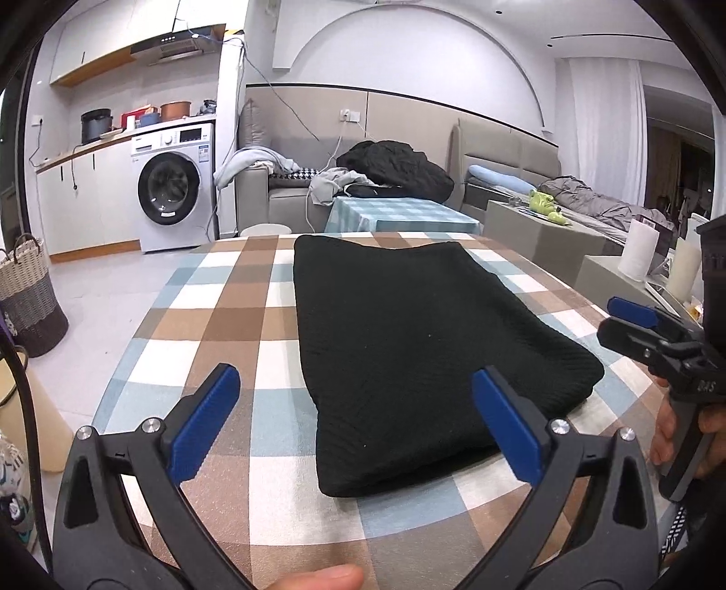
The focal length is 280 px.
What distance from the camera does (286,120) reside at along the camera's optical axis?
1.921 m

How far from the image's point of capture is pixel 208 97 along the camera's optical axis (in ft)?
4.777

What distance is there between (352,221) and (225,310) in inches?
44.75

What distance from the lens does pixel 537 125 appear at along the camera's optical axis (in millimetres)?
2745

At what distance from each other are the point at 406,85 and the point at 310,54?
0.954 m

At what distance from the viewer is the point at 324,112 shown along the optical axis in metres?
2.014

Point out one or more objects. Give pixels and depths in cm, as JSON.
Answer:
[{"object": "checked table", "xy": [218, 318], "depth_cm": 32.0}, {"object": "black knit", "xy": [422, 345], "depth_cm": 28.1}]

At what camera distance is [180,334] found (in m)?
0.281

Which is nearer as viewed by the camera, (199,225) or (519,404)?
(519,404)

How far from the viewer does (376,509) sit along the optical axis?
143 millimetres

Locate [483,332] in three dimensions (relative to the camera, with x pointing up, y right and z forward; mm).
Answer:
(-52, 151, 306)

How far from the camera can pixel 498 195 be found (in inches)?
92.18

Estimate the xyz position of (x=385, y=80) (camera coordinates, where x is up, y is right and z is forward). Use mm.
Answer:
(1905, 269, 2045)

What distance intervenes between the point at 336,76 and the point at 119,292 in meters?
2.337

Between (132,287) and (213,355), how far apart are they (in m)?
1.629

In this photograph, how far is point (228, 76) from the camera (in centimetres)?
127.3

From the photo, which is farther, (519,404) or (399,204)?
(399,204)
